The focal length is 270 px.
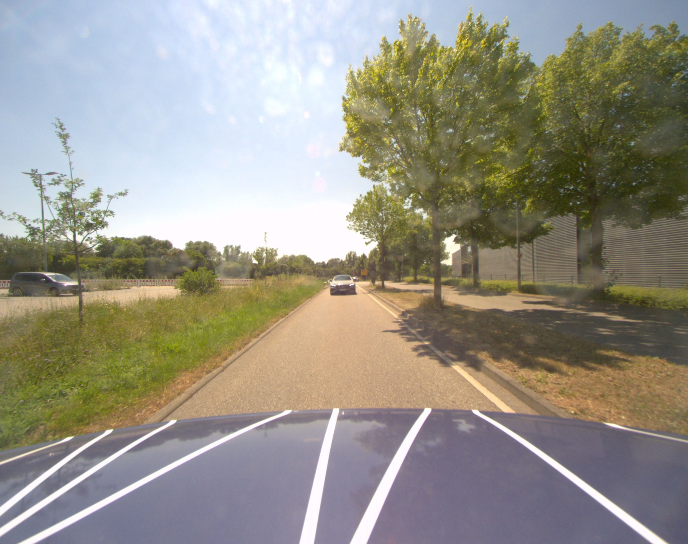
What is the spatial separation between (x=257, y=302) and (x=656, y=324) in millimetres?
13524

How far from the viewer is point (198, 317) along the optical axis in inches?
333

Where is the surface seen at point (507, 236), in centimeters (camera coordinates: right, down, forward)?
(1072, -229, 1812)

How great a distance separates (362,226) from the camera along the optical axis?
2288 centimetres

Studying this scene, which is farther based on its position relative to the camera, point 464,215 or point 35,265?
point 35,265

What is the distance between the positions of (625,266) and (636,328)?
20215 mm

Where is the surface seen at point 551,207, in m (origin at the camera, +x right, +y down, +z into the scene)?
(9.28, -2.89, 12.45)

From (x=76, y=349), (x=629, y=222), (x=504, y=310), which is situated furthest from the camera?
(x=629, y=222)

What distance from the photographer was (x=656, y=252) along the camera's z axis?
18847 mm

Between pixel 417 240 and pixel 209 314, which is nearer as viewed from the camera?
pixel 209 314

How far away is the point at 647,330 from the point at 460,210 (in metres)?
13.2

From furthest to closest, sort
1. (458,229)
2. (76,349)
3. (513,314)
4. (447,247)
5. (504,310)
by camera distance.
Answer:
(447,247)
(458,229)
(504,310)
(513,314)
(76,349)

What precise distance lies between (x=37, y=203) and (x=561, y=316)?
13.6 metres

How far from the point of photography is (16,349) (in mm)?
4295

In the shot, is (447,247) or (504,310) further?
(447,247)

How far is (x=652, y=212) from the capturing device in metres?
10.5

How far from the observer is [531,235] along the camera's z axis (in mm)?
17960

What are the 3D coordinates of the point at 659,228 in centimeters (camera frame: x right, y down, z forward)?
(2078, -283, 1850)

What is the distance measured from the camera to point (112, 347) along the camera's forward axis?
16.8ft

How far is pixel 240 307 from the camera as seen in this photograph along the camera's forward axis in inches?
449

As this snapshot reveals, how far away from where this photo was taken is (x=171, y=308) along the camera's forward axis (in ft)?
25.0

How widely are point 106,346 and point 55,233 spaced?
287 centimetres

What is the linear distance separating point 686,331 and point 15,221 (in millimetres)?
14358
